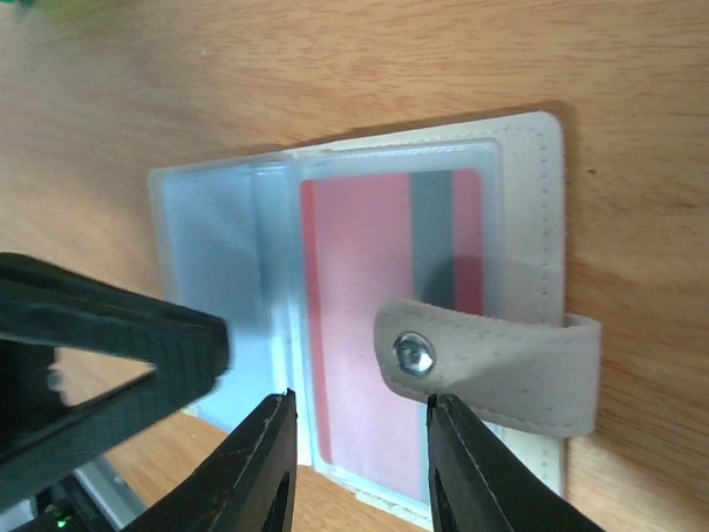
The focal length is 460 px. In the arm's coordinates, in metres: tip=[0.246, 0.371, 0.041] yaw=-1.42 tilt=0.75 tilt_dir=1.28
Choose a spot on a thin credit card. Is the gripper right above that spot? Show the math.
Thin credit card: pixel (387, 238)
Where the gripper would land: (398, 397)
Gap right in the picture ≈ -0.012 m
Gap up in the picture ≈ 0.034 m
Picture right, in the arm's axes = (cos(yaw), sin(yaw)) = (cos(-1.42), sin(-1.42)) = (0.150, -0.989)
Picture up, in the arm's axes = (-sin(yaw), cos(yaw)) = (0.989, 0.150)
Move = gap right × picture right + gap up × picture up = -0.012 × (0.150, -0.989) + 0.034 × (0.989, 0.150) = (0.032, 0.017) m
Goal = tip + move = (0.246, 0.371) + (0.032, 0.017) = (0.278, 0.388) m
Distance to move = √(0.032² + 0.017²) = 0.036 m
Lined up (within 0.02 m)? 0.036 ≥ 0.02, so no
